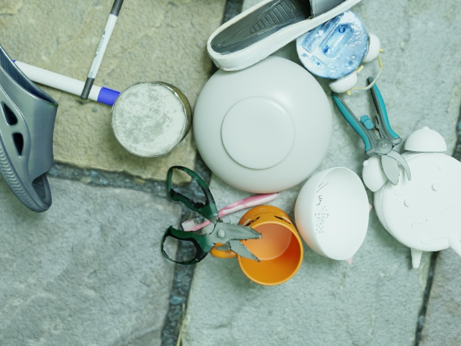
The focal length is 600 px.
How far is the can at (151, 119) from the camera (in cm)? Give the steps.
Opposite edges: (110, 118), (191, 118)
True size parallel to the image plane ~ 9.9 cm
Apparent size = 191 - 110 = 81 px
Distance = focal length * true size / apparent size = 600 * 9.9 / 81 = 73.3 cm
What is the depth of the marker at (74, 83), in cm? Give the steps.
Opposite edges: (14, 63), (119, 94)
True size parallel to the image plane ~ 13.7 cm
Apparent size = sqrt((119 - 14)**2 + (94 - 63)**2) = 109 px
Distance = focal length * true size / apparent size = 600 * 13.7 / 109 = 75.4 cm
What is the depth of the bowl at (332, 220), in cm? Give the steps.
Opposite edges: (336, 166), (336, 260)
True size parallel to the image plane ~ 11.8 cm
Apparent size = 260 - 166 = 94 px
Distance = focal length * true size / apparent size = 600 * 11.8 / 94 = 75.3 cm
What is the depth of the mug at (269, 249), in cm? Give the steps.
Opposite edges: (291, 219), (243, 272)
True size parallel to the image plane ~ 8.9 cm
Apparent size = sqrt((291 - 243)**2 + (272 - 219)**2) = 72 px
Distance = focal length * true size / apparent size = 600 * 8.9 / 72 = 74.2 cm
